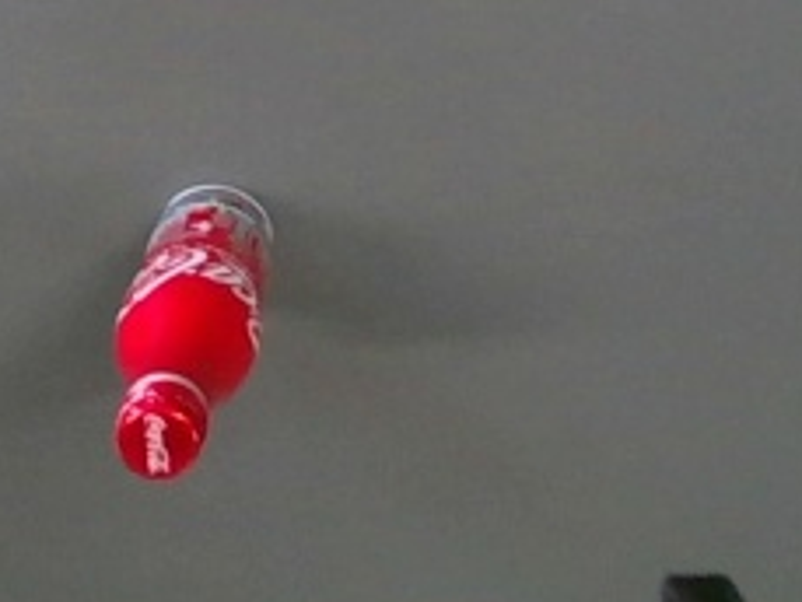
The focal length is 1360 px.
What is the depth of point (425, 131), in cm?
57.2
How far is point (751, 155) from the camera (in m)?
0.58
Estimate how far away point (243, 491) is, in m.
0.61
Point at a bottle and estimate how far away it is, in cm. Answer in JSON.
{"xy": [190, 320], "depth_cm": 46.9}
